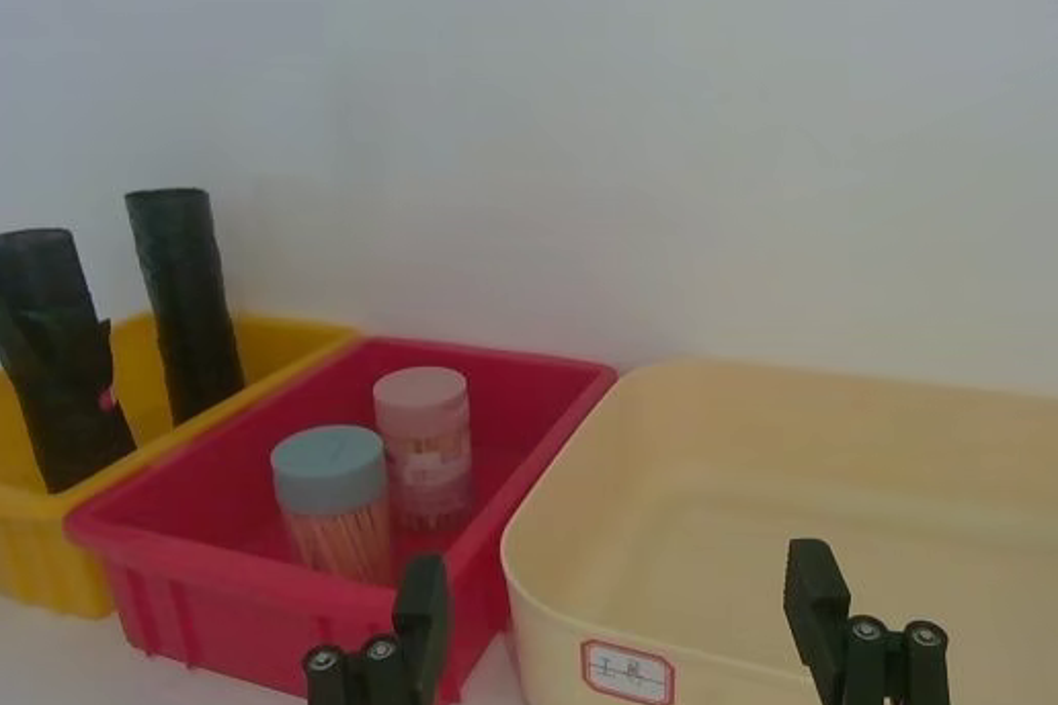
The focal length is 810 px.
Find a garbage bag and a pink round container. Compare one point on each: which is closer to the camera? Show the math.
Garbage bag: at (179, 255), depth ≈ 46.8 cm
Pink round container: at (419, 400), depth ≈ 41.3 cm
Compare the depths: 41.3 < 46.8
Closer: pink round container
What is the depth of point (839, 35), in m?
0.39
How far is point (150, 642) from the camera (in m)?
0.35
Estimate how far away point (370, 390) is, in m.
0.52
